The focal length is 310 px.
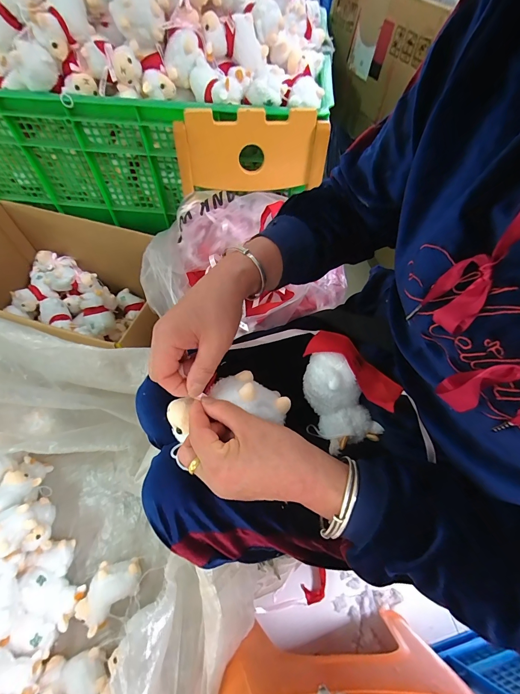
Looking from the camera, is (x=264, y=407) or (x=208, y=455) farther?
(x=264, y=407)

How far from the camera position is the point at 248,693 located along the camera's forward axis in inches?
14.25

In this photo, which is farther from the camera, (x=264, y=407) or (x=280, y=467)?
(x=264, y=407)

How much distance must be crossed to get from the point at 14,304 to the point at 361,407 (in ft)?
2.991

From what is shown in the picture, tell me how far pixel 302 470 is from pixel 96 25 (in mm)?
868

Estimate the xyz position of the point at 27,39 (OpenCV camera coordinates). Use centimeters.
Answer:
(-38.7, -51.2, 51.5)

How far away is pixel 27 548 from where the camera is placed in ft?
1.958

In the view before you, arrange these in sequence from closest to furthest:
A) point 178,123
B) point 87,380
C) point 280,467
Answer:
point 280,467, point 178,123, point 87,380

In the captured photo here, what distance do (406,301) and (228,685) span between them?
1.727ft

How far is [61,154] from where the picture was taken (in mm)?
670

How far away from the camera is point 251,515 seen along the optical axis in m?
0.311

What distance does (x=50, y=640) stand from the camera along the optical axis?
555 mm

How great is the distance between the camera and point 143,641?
43.2cm

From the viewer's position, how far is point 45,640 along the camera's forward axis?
1.808 ft

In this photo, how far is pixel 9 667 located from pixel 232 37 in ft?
3.827

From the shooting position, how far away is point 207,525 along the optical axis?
29.9 centimetres

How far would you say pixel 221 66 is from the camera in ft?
1.975

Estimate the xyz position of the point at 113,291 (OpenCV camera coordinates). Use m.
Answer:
(-0.449, -0.171, 0.949)

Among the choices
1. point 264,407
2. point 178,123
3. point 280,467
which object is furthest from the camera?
point 178,123

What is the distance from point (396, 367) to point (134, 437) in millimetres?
577

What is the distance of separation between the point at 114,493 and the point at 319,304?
626mm

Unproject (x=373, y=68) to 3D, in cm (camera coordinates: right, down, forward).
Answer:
(28.5, -69.8, 77.5)

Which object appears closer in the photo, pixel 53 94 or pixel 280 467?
pixel 280 467
